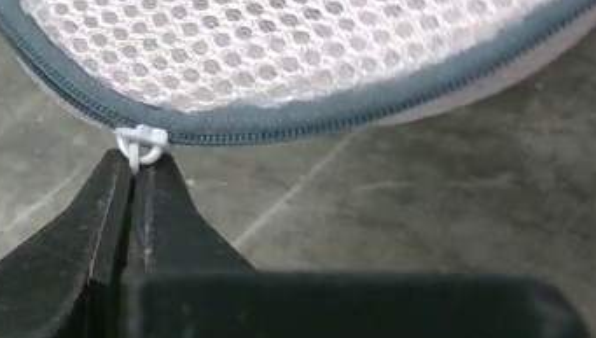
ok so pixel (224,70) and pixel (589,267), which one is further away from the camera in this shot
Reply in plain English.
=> Pixel (589,267) is farther.
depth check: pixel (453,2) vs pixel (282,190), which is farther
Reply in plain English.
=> Pixel (282,190), it's more distant.
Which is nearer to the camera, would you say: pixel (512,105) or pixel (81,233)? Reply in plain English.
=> The nearer one is pixel (81,233).
